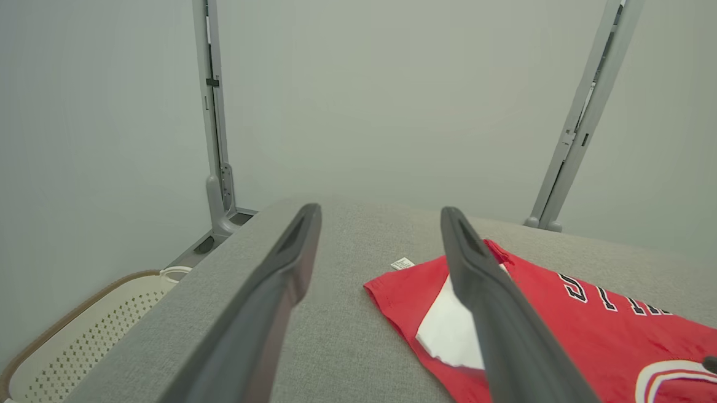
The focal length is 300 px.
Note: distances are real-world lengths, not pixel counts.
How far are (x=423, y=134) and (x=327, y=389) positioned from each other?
70.7 cm

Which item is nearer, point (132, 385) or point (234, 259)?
point (132, 385)

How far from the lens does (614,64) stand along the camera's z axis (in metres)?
0.665

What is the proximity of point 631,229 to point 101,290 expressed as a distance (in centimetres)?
128.5

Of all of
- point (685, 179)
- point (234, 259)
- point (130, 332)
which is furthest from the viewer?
point (685, 179)

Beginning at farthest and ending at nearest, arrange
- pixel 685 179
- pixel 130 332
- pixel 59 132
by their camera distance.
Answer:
1. pixel 685 179
2. pixel 59 132
3. pixel 130 332

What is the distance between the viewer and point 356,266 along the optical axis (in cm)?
37.6

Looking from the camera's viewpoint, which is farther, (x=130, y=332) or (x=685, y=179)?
(x=685, y=179)

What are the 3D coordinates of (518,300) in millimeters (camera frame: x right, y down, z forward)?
(38, 23, 69)

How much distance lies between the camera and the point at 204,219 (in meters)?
0.864

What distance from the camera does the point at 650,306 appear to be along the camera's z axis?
32.5cm

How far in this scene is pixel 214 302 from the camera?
0.320 m

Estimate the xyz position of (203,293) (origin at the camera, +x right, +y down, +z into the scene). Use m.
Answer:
(-0.170, 0.101, 0.336)

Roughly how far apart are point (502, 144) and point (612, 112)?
0.876 ft

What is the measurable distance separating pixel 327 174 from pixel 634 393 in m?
0.814

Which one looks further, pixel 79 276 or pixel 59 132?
pixel 79 276

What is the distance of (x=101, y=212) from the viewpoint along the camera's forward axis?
0.552m

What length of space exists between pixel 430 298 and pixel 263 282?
28.1 cm

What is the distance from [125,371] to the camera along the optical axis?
255 mm

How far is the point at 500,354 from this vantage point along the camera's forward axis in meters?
0.062

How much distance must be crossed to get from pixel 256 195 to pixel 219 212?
152mm

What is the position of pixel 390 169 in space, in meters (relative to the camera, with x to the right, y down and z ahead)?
(0.096, -0.094, 0.890)

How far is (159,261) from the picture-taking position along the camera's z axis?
71.6 centimetres
